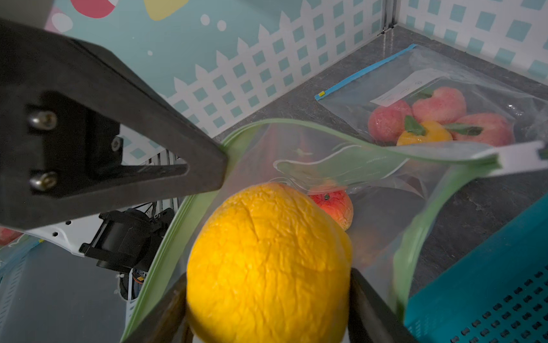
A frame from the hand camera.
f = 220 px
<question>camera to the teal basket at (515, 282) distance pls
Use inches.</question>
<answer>10.4 in</answer>
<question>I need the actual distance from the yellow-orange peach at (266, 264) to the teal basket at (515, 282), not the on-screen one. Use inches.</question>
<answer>14.1 in</answer>
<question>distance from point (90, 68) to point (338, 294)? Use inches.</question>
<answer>4.4 in</answer>
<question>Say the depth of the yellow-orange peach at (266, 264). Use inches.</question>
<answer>2.8 in</answer>
